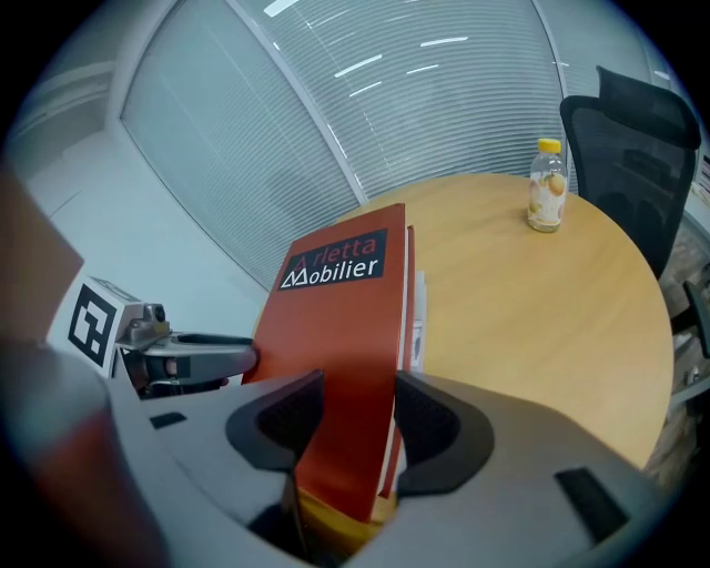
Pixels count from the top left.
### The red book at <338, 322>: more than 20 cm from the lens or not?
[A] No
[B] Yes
A

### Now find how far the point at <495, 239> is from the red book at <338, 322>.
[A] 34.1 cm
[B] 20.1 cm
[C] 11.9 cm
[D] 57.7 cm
A

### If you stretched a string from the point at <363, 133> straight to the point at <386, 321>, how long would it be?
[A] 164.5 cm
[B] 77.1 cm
B

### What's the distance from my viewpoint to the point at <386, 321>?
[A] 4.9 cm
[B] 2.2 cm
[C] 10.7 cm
C

